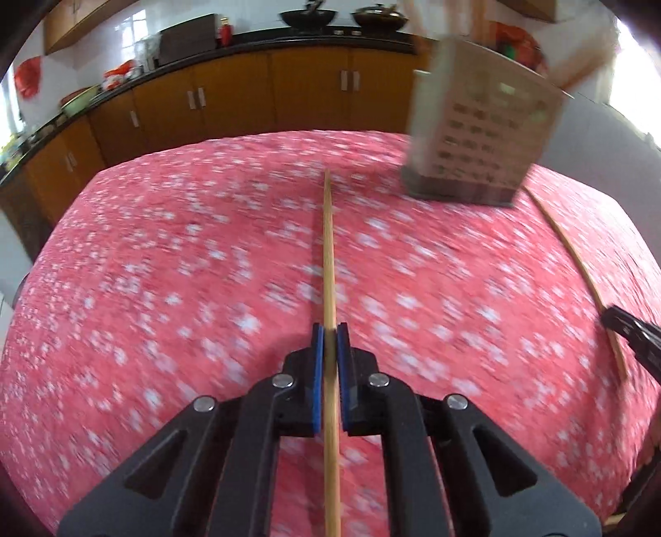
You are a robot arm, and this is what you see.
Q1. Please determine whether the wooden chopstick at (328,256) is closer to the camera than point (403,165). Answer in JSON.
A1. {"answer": true}

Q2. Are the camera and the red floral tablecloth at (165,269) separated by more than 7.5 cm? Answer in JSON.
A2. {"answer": true}

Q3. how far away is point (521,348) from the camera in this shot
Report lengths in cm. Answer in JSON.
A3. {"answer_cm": 12.1}

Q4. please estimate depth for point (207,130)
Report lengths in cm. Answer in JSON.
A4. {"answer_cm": 107.4}

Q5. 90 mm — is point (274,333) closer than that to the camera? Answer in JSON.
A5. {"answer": false}

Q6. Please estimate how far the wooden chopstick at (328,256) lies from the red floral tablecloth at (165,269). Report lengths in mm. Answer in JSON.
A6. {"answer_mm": 116}

